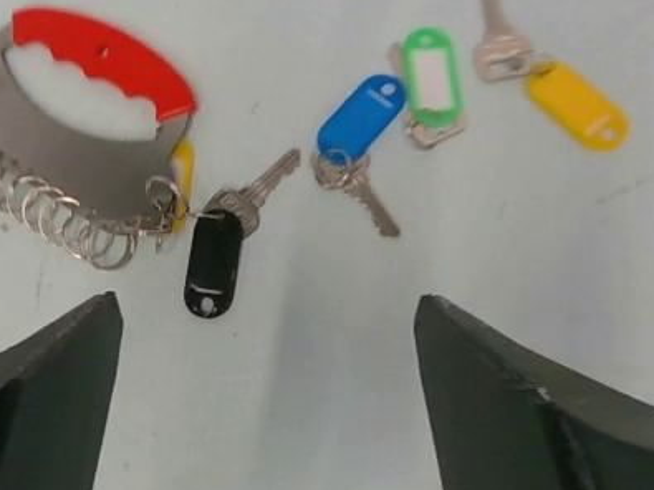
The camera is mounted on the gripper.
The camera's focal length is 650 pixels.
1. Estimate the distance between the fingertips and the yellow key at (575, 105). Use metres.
0.196 m
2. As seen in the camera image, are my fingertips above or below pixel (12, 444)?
above
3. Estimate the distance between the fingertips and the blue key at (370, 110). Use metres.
0.165 m
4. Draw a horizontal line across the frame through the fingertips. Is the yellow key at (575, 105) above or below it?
above
